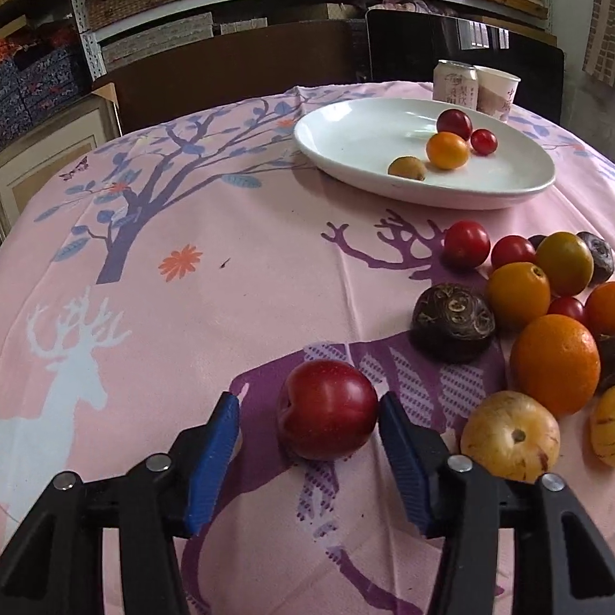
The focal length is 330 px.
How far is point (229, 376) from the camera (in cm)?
15.7
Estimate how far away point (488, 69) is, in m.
0.336
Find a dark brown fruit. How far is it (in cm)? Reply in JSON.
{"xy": [452, 327], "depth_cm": 14.0}
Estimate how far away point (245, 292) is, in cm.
19.1
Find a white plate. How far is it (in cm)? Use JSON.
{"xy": [352, 141], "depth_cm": 30.8}
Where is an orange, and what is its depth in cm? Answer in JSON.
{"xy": [518, 288], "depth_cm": 13.6}
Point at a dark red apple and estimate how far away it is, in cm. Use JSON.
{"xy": [327, 402], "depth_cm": 10.9}
